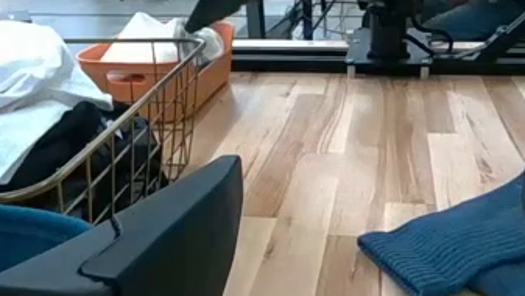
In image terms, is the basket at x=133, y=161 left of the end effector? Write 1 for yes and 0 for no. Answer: 1
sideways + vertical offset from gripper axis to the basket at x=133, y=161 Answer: 16.3 cm left, 11.2 cm down
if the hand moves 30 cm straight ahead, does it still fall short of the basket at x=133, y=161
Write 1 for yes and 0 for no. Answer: 0
